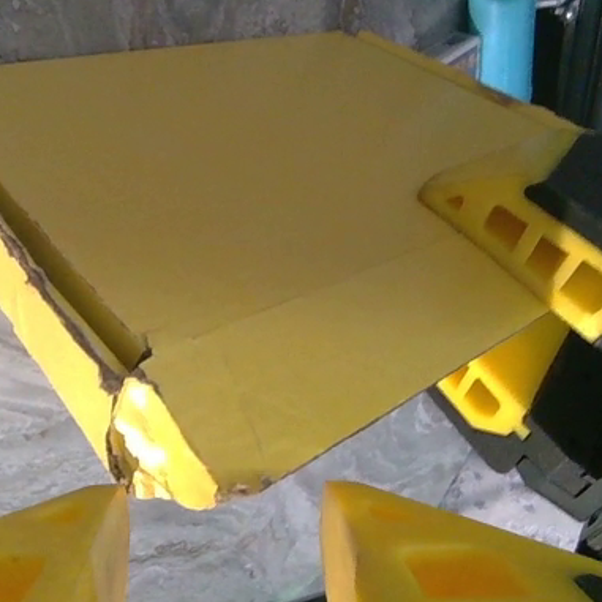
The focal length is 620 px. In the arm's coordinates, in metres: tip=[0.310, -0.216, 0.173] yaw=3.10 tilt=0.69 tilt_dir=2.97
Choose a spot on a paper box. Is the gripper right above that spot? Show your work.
Paper box: pixel (221, 220)
Going straight down, the gripper lands at: (170, 464)
Offset right in the image ~ 0.046 m
Offset up in the image ~ 0.015 m
Image right, in the arm's axes = (cos(yaw), sin(yaw)) = (cos(3.10), sin(3.10)) = (-0.999, 0.042)
Image up, in the arm's axes = (-sin(yaw), cos(yaw)) = (-0.042, -0.999)
Move = offset right * image right + offset up * image up = 0.046 * (-0.999, 0.042) + 0.015 * (-0.042, -0.999) = (-0.047, -0.013) m
Target = tip + move = (0.310, -0.216) + (-0.047, -0.013) = (0.263, -0.229) m
Distance to move = sqrt((-0.047)**2 + (-0.013)**2) = 0.049 m
Lined up (within 0.02 m)? 0.049 >= 0.02, so no
